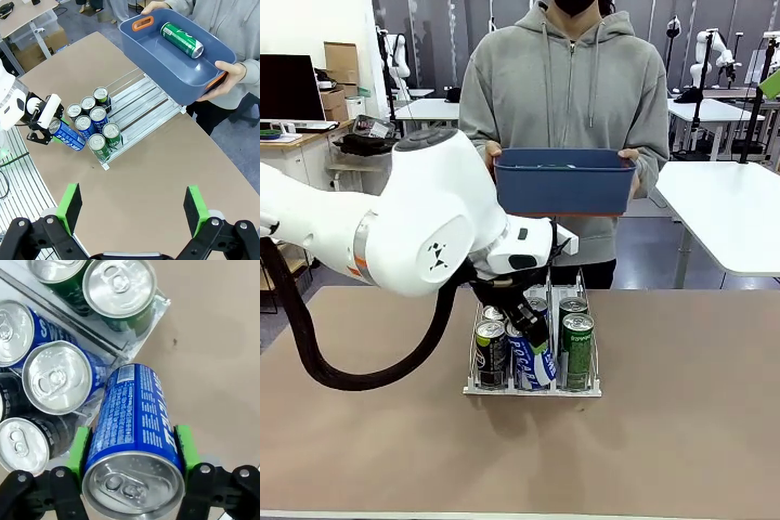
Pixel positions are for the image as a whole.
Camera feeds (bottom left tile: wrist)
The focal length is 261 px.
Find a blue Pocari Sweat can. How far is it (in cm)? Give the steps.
Location: (133, 421)
Edges: (90, 442), (175, 442)
Size in the image = 175 - 90 = 85 px
Actual size ~ 4.2 cm
Depth = focal length * actual size / size in the image = 261 * 4.2 / 85 = 12.9 cm
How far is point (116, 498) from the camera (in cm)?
11.1
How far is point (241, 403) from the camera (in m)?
0.310
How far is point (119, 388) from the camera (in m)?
0.170
